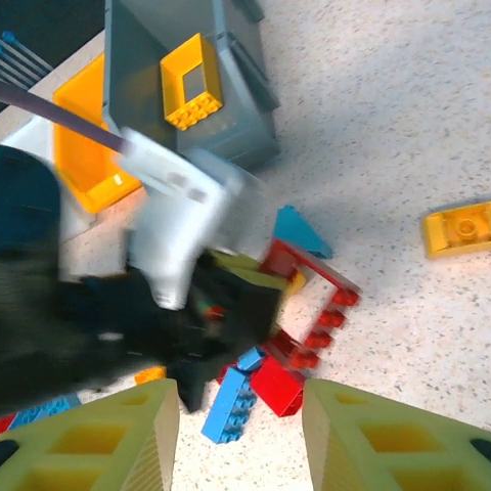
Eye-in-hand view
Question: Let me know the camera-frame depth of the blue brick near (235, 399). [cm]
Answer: 34.3cm.

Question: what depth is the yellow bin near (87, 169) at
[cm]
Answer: 53.8cm.

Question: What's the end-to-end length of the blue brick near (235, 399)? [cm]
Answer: 6.4cm.

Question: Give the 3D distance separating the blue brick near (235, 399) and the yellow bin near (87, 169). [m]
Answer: 0.366m.

